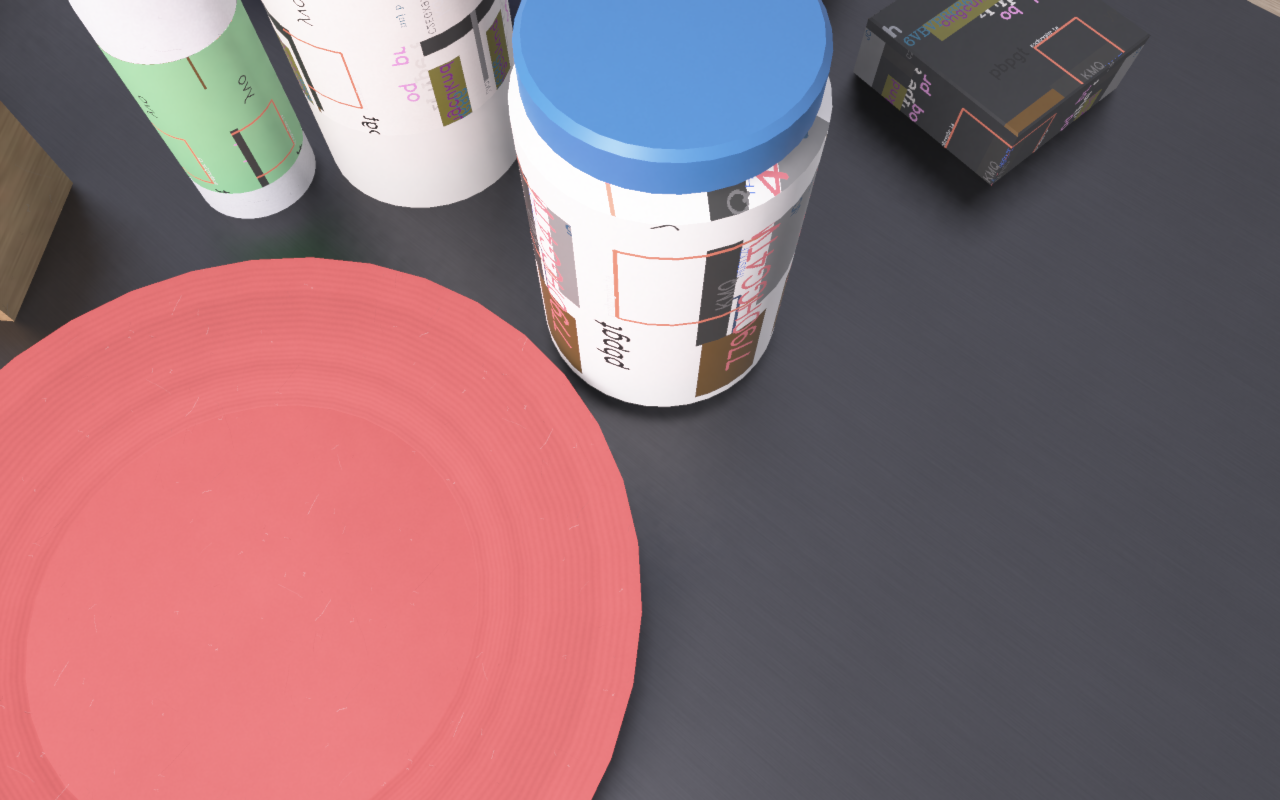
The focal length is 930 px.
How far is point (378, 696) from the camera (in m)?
0.270
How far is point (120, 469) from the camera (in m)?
0.299
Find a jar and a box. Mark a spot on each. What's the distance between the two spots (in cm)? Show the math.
Jar: at (667, 179), depth ~ 20.4 cm
Box: at (996, 70), depth ~ 33.7 cm
Difference across the image ~ 14.2 cm
Depth difference = 33.7 - 20.4 = 13.3 cm
Straight-line distance = sqrt(difference across the image**2 + depth difference**2) = sqrt(14.2**2 + 13.3**2) = 19.5 cm
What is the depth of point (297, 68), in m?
0.300
